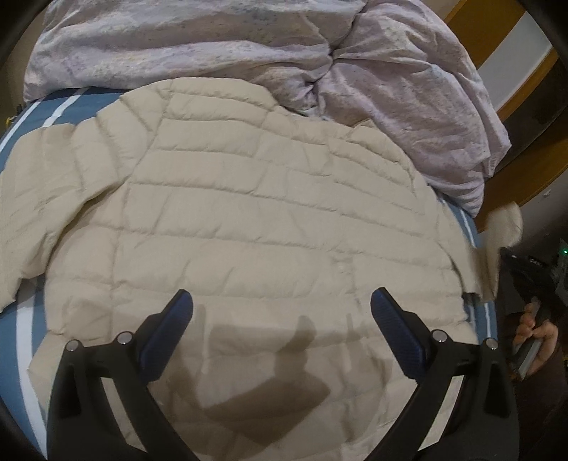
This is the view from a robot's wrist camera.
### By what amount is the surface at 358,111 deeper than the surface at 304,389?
~18.8cm

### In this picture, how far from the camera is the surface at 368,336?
~16.2cm

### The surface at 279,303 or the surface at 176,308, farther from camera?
the surface at 279,303

